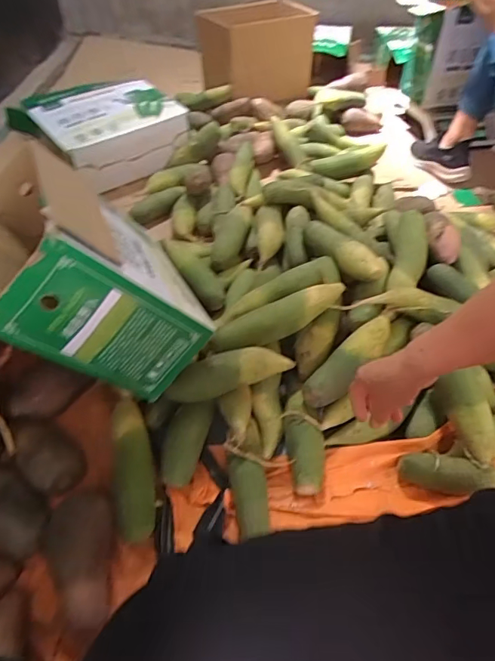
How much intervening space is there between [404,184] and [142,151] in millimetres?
747

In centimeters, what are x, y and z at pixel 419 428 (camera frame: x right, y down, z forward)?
(27.4, 15.6, 72.4)

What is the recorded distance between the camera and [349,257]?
822mm

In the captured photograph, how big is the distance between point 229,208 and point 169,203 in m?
0.204

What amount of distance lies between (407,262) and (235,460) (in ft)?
1.547

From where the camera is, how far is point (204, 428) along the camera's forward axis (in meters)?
0.698

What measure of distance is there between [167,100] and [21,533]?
1.169 metres

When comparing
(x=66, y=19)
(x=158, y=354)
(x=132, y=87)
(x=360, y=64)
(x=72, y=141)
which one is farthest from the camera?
(x=66, y=19)

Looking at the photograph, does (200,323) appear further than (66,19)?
No

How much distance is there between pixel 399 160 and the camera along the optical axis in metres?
1.495

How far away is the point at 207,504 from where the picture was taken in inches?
26.26

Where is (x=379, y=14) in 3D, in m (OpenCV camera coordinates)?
(0.591, -1.416, 2.015)

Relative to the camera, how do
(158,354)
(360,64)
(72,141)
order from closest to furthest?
(158,354)
(72,141)
(360,64)

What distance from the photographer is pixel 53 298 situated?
20.01 inches

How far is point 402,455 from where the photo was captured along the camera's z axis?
699 millimetres

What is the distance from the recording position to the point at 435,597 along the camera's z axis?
229 mm

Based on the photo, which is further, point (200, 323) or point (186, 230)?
point (186, 230)

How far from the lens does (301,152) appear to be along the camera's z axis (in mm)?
1388

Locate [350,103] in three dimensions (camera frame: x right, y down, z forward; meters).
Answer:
(0.350, -0.769, 1.531)

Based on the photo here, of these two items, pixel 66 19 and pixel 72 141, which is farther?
pixel 66 19

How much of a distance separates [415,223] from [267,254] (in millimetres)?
302

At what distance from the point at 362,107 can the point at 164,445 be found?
1385mm

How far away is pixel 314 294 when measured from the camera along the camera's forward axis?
2.477 feet
